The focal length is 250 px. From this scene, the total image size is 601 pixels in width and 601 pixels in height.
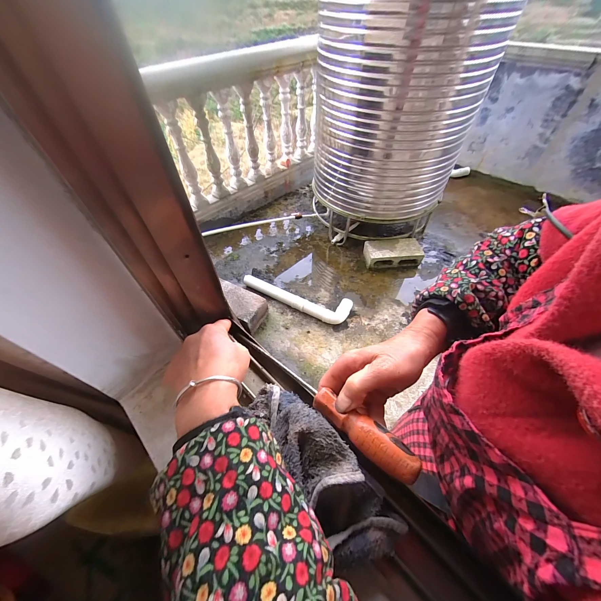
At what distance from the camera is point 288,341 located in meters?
1.519

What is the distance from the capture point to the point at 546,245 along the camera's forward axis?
0.263m

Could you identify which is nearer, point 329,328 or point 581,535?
point 581,535

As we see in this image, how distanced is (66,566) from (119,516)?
8.1 cm

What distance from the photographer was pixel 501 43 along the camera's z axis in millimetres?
1138

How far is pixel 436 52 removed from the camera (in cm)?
107.0

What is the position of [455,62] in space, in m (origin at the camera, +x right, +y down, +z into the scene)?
(0.681, -1.045, 1.119)

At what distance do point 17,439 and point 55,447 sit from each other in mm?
40

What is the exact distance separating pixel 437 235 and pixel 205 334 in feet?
7.448

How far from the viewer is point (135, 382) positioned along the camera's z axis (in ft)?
1.083

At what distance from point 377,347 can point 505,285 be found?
177mm

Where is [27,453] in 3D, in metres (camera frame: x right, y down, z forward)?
(-0.202, 0.114, 0.189)

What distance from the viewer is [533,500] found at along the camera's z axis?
5.39 inches

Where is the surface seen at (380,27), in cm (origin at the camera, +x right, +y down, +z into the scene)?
(31.5, -107.5, 100.3)

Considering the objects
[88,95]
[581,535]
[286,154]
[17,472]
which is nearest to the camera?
[581,535]

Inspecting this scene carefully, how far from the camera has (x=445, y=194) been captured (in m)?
2.407

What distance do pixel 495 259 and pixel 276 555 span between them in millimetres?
355

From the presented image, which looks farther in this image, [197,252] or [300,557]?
[197,252]

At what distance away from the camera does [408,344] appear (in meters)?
0.257

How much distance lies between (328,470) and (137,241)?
259 millimetres

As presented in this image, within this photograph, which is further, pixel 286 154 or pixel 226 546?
pixel 286 154

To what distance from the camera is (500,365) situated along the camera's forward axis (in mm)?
153

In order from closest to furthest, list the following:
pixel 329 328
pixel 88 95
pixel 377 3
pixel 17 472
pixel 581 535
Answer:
1. pixel 581 535
2. pixel 88 95
3. pixel 17 472
4. pixel 377 3
5. pixel 329 328
